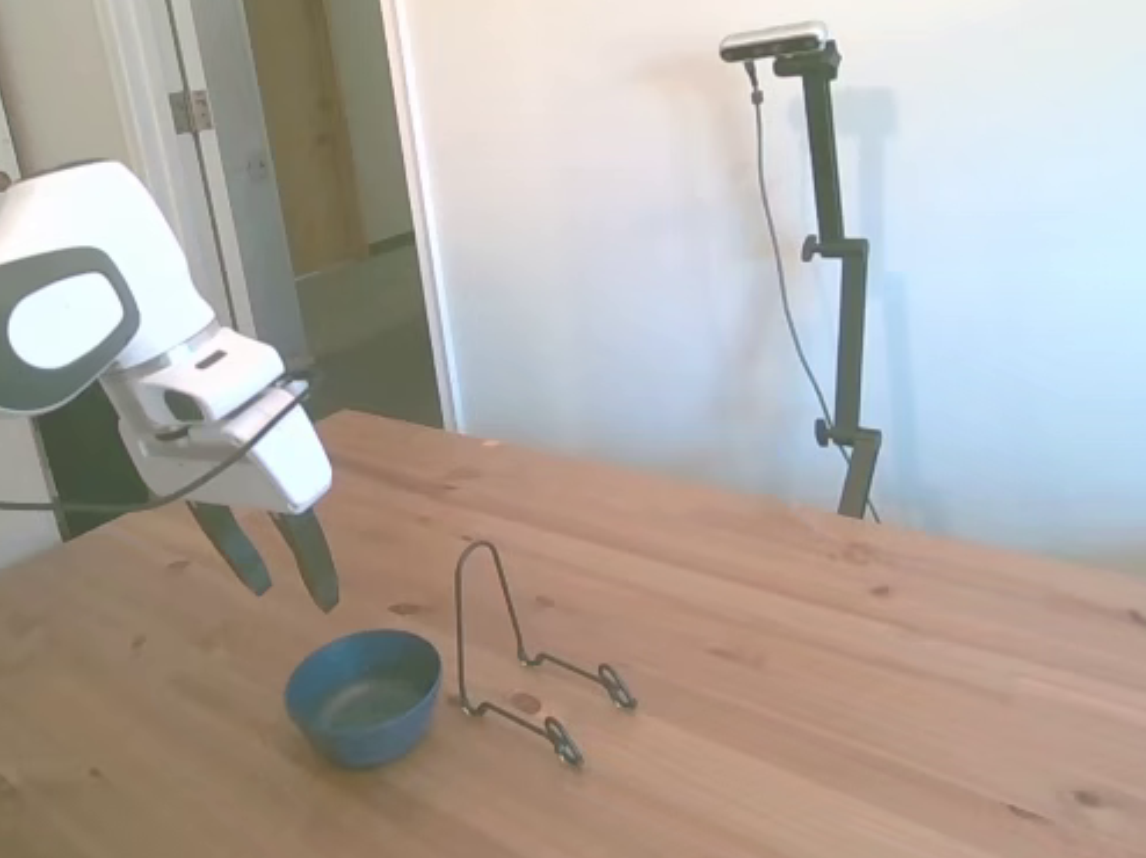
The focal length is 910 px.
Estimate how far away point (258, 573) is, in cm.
71.5
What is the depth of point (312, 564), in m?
0.644
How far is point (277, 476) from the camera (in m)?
0.577
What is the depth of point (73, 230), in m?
0.550
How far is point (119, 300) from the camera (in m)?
0.548
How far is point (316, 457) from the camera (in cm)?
59.7
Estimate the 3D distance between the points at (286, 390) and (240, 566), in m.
0.190
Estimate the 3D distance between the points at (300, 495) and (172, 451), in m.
0.133
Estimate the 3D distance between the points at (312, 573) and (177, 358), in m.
0.182
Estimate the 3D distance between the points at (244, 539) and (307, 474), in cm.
15.7
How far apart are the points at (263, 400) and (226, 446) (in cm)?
4.9
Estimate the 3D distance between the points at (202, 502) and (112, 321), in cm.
20.1
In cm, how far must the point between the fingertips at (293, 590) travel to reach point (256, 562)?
4.4
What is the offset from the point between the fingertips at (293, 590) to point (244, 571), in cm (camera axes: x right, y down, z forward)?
-4.1, -1.0, 1.5
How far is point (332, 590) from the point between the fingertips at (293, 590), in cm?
4.7
